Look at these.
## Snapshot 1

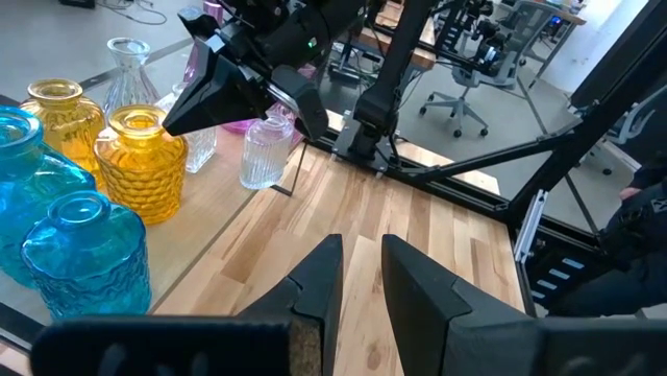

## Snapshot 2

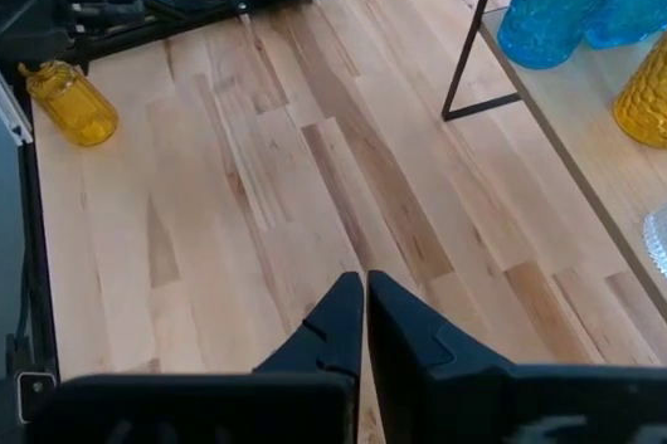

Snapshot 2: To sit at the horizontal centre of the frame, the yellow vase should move right.
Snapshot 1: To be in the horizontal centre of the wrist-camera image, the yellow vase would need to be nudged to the right.
